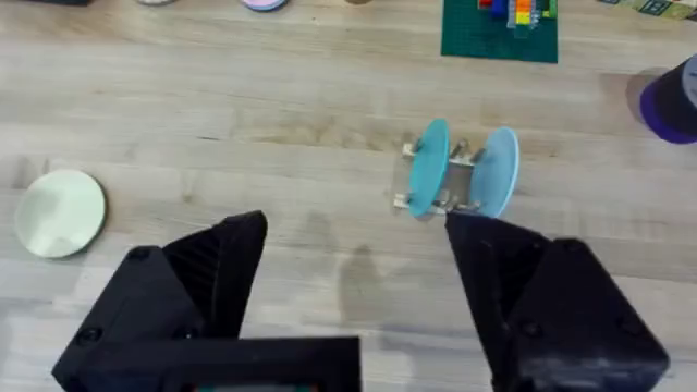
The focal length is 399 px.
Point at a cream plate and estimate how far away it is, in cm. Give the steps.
Pixel: (60, 212)
Edges: (39, 256), (82, 172)
Size in pixels = sqrt((82 - 39)^2 + (256 - 172)^2) = 94 px
Actual size ≈ 11.9 cm
Depth = focal length * actual size / size in pixels = 399 * 11.9 / 94 = 50.5 cm
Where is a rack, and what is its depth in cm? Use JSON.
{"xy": [455, 186], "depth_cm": 51.4}
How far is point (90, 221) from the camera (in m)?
0.52
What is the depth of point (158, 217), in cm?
51.7
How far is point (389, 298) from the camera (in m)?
0.49
